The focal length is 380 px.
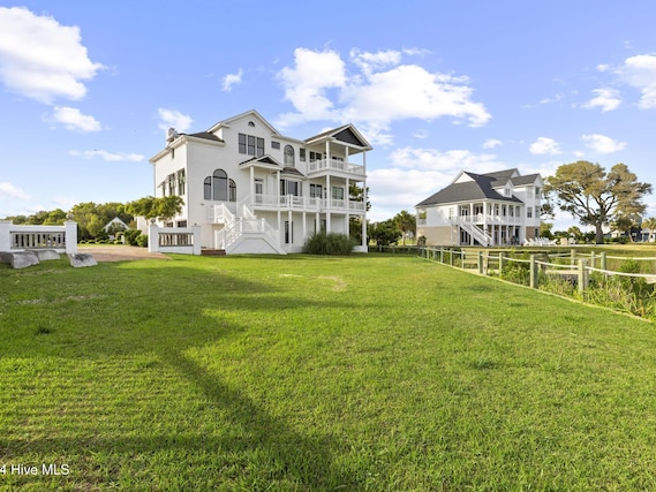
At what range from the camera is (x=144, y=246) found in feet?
79.3

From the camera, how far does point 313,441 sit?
2.69m

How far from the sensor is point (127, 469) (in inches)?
94.4

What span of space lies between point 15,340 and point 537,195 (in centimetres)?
5101

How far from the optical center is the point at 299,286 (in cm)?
917

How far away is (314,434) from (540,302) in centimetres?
669

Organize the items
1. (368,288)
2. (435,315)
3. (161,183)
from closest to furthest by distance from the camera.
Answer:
(435,315) → (368,288) → (161,183)

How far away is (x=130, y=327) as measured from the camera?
16.7ft

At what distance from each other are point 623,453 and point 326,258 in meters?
18.7

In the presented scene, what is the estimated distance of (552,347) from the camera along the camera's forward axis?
4.68 m

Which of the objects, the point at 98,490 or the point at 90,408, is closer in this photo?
the point at 98,490

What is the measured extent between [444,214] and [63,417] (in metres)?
42.1

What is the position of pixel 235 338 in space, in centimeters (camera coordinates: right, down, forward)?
(-116, 116, 477)

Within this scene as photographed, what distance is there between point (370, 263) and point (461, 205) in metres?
26.9

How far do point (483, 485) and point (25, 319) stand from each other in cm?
598

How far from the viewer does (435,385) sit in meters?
3.55

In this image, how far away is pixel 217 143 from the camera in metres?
25.4

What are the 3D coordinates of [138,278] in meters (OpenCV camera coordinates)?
(-4.72, 0.80, 9.52)

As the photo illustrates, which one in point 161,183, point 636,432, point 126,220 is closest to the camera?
point 636,432

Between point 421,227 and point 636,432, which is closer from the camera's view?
point 636,432

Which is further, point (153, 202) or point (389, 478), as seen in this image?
point (153, 202)

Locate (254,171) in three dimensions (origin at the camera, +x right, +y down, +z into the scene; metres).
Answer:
(-5.15, -5.24, 26.53)

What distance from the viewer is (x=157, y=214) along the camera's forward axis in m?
23.7
